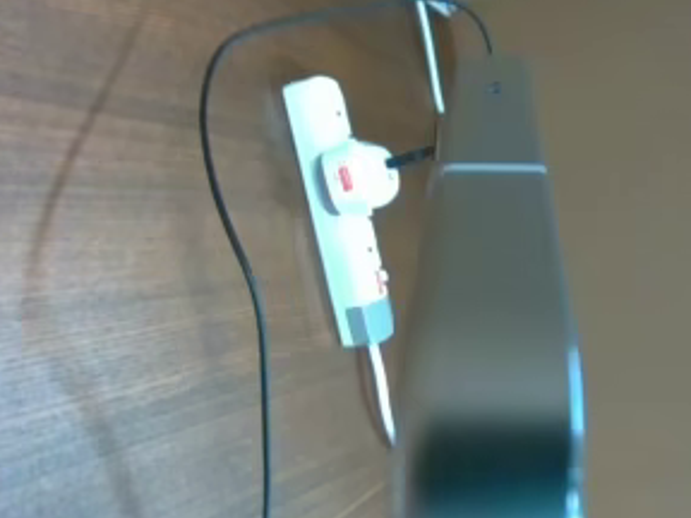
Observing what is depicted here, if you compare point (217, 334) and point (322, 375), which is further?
point (322, 375)

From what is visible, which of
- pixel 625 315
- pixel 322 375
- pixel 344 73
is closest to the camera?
pixel 322 375

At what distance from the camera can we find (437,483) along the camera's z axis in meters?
0.055

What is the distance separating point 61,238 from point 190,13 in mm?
193

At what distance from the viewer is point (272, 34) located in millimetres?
597

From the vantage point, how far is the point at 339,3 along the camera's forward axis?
70.7 centimetres

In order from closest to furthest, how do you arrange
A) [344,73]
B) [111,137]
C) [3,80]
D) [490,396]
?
[490,396] < [3,80] < [111,137] < [344,73]

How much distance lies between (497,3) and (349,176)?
0.511m

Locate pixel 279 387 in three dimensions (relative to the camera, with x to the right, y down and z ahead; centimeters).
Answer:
(-4.0, 8.3, 51.7)

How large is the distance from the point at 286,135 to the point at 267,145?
1.14 inches

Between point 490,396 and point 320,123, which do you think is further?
point 320,123

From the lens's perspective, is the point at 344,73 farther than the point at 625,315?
No

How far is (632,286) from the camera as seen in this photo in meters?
0.885

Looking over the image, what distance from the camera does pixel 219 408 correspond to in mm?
462

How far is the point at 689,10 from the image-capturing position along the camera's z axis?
851 mm

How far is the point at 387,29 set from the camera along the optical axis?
31.08 inches

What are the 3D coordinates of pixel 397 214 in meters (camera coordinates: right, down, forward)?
(0.051, -0.041, 0.730)

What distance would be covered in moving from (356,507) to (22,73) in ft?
1.157

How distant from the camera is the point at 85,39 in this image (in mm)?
433

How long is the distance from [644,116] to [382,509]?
556mm

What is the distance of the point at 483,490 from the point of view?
0.055 meters

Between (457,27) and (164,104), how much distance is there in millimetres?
590

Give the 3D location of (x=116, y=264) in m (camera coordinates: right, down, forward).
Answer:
(-0.112, 0.004, 0.418)
